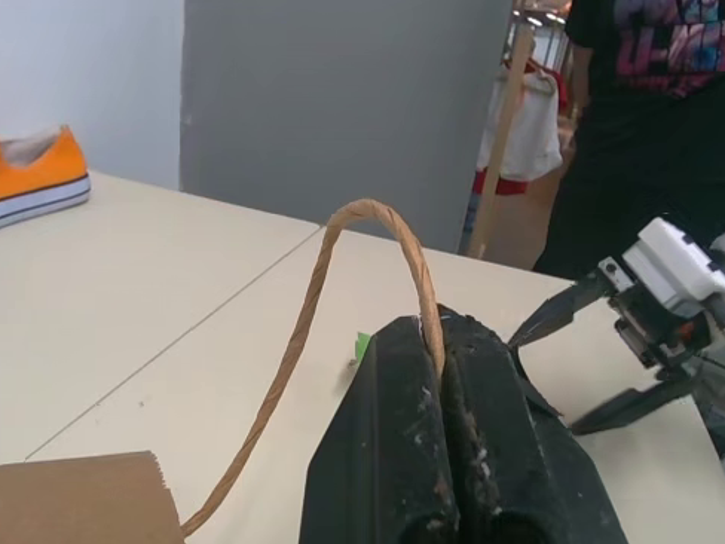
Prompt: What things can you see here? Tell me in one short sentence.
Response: I can see an orange shoe, a brown item with a twisted handle, two grippers, a pale table, hanging clothes and a person in a dark printed T-shirt.

Prompt: dist the dark printed T-shirt near x=681, y=48 to the spot at pixel x=657, y=342, in cm? Number only.
Response: 71.8

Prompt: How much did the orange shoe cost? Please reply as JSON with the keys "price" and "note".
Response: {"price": null, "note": "The photo doesn't show what the shoe cost."}

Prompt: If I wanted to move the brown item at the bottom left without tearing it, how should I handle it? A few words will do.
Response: Lift it gently, supporting its base.

